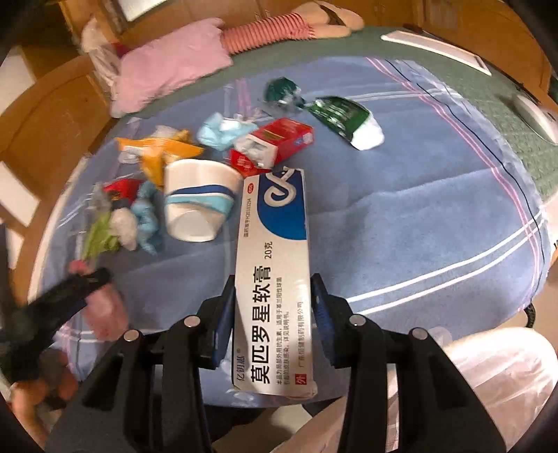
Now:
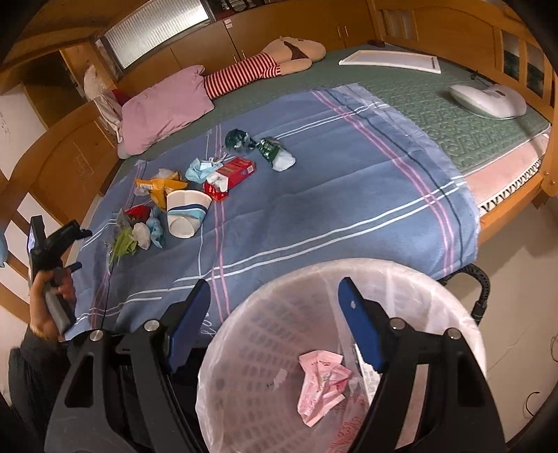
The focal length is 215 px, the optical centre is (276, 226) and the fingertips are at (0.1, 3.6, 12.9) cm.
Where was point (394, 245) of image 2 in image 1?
[504, 289]
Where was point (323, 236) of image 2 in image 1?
[441, 272]
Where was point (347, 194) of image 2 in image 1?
[462, 208]
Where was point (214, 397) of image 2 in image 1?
out of view
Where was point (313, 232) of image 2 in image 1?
[428, 265]
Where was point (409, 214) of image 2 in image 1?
[515, 247]
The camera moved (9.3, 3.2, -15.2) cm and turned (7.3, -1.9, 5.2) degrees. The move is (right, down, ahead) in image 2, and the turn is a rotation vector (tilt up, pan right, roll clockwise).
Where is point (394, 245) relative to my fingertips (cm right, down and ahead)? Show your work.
Match in image 1: (504, 289)
Lens distortion: too large to triangulate
Depth by eye ≈ 24.9 cm
Right of the camera ≈ 15.4 cm
Down from the camera ≈ 2.5 cm
Offset = (right, down, depth) - fingertips = (15.4, 2.5, 24.9) - (0.1, 3.6, 12.9) = (15.3, -1.1, 12.0) cm
If I closed now, would that point be between the fingertips? no
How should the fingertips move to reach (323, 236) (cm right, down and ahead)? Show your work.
Match in image 1: (441, 272)
Lens distortion: too large to triangulate
Depth by eye ≈ 28.6 cm
Right of the camera ≈ 6.4 cm
Down from the camera ≈ 1.3 cm
Offset = (right, down, depth) - fingertips = (6.4, 1.3, 28.6) - (0.1, 3.6, 12.9) = (6.3, -2.3, 15.7) cm
If I closed now, would that point be between the fingertips? no
